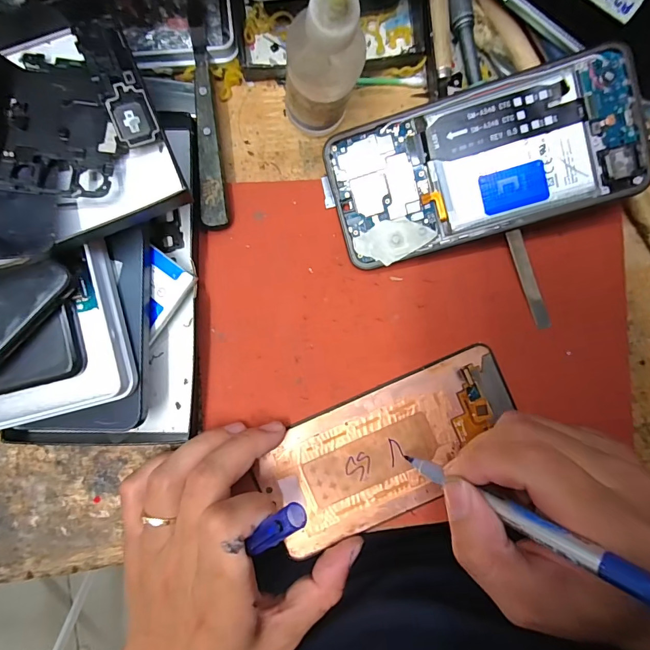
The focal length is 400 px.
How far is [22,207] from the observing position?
0.568ft

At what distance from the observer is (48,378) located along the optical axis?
199mm

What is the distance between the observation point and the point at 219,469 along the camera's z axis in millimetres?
191

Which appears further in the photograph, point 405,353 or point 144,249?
point 405,353

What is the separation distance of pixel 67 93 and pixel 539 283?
0.873 feet

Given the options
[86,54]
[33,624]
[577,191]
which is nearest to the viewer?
[86,54]

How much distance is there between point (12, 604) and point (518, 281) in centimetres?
116.4

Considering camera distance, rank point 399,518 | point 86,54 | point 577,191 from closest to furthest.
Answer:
point 86,54, point 577,191, point 399,518

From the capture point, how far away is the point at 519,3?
0.213 meters

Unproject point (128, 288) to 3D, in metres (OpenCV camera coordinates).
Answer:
(-0.104, -0.019, 0.208)

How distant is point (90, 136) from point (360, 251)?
143 mm

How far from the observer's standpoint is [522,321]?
240mm

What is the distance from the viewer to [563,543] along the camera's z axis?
0.516ft

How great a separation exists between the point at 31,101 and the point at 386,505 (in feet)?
0.904

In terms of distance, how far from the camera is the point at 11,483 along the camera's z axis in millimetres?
227

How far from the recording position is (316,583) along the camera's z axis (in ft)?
0.706

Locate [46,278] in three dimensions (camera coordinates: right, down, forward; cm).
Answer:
(-13.4, -2.2, 18.8)

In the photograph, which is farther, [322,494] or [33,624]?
[33,624]

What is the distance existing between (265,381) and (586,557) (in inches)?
6.51

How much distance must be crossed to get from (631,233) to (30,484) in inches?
15.29

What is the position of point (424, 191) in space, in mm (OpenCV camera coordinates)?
(55, -74, 222)

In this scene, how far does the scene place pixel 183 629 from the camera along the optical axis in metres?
0.182

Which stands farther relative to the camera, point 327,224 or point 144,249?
point 327,224
